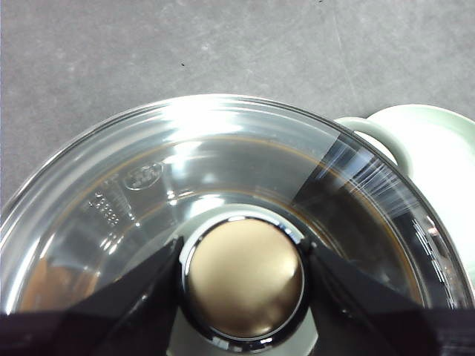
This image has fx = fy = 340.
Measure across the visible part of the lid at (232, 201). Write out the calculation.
Actual size ≈ 22.2 cm
Endpoints: (7, 205), (424, 199)
Size in the image = √((424 - 7)² + (205 - 199)²) = 417 px
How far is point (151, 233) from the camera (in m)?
0.21
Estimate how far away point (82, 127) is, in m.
0.35
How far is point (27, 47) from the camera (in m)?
0.40
